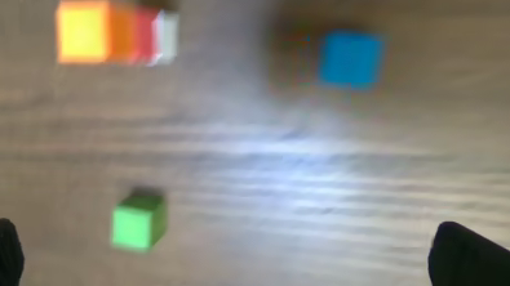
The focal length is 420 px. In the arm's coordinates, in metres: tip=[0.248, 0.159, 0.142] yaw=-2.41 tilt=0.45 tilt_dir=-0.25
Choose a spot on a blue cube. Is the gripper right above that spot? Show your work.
Blue cube: at (349, 59)
Where the gripper would land: (298, 133)
Gap right in the picture ≈ 0.027 m
Gap up in the picture ≈ 0.043 m
Picture right, in the arm's axes = (cos(yaw), sin(yaw)) = (cos(-2.41), sin(-2.41)) = (-0.744, -0.668)
Picture up, in the arm's axes = (-sin(yaw), cos(yaw)) = (0.668, -0.744)
Move = gap right · picture right + gap up · picture up = 0.027 · (-0.744, -0.668) + 0.043 · (0.668, -0.744) = (0.009, -0.050) m
Target = tip + move = (0.248, 0.159) + (0.009, -0.050) = (0.257, 0.109) m
Length of the move = √(0.009² + (-0.050)²) = 0.051 m
Lined up (within 0.02 m)? 0.051 ≥ 0.02, so no
